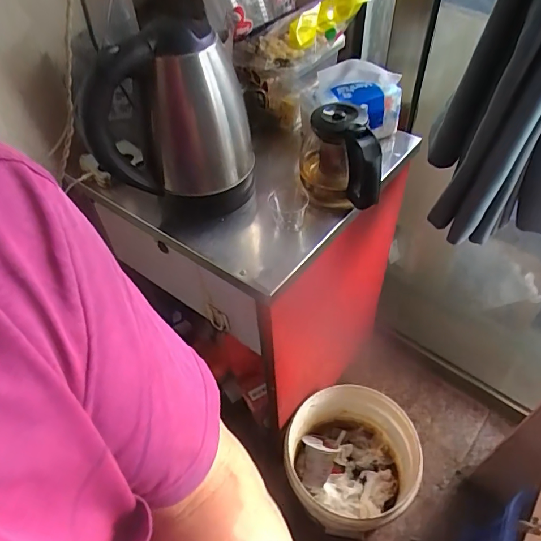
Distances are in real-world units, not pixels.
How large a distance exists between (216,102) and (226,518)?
48.6cm

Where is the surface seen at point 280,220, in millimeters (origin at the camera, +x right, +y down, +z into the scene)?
(15, -72, 626)

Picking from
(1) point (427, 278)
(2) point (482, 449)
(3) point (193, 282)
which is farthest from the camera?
(1) point (427, 278)

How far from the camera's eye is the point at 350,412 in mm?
1037

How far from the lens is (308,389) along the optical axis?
0.906 m

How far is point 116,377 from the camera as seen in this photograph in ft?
0.792

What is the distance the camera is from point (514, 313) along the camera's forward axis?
118.2 centimetres

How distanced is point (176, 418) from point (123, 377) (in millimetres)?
55

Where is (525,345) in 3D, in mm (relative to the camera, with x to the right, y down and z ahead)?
(709, 208, 1214)

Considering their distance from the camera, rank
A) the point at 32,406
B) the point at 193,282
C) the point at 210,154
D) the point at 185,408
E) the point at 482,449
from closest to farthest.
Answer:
the point at 32,406 → the point at 185,408 → the point at 210,154 → the point at 193,282 → the point at 482,449

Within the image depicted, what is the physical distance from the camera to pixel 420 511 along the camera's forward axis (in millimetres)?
1006

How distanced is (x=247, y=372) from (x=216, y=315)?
29.3 centimetres

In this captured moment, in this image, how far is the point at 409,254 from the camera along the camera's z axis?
1328 mm

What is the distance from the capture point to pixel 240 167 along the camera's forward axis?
2.095ft

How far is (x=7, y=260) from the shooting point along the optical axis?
0.196 meters

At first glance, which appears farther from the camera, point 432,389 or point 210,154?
point 432,389

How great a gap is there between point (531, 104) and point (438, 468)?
89.1 centimetres

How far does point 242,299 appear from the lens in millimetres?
633

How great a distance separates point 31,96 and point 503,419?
1.242m

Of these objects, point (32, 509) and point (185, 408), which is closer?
point (32, 509)

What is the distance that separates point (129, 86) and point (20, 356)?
0.600 m

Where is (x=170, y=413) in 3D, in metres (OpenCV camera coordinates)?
(-0.063, 0.090, 0.276)

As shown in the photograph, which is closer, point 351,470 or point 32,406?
point 32,406
